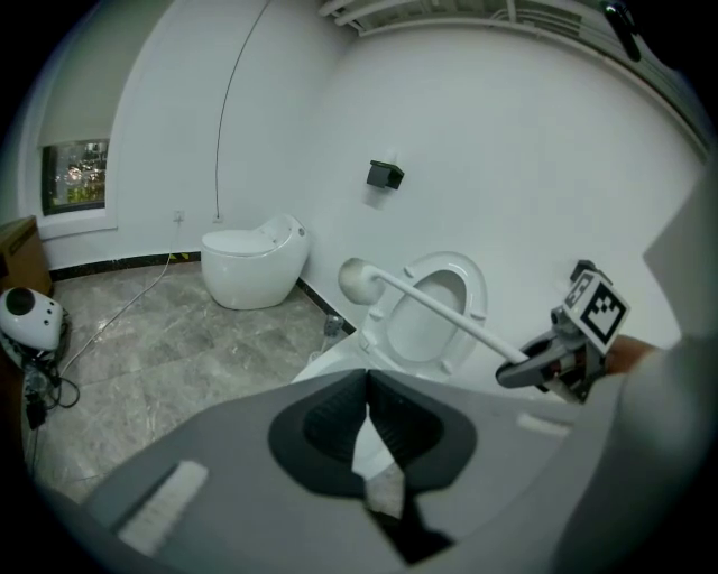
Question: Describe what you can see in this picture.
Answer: A white-walled room with a grey tiled floor holds two white toilets, and a gripper on the right is holding a white toilet brush near the one with its lid up.

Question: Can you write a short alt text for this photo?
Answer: A gripper holds a toilet brush beside an open white toilet in a tiled room.

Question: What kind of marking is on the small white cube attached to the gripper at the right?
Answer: Black-and-white square marker pattern

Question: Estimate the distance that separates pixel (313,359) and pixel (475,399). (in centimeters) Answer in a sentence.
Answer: That's roughly 101.1 centimeters.

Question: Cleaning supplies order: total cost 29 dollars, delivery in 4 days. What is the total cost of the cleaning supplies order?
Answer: 29 dollars

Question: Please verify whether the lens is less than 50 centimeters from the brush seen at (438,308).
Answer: Yes.

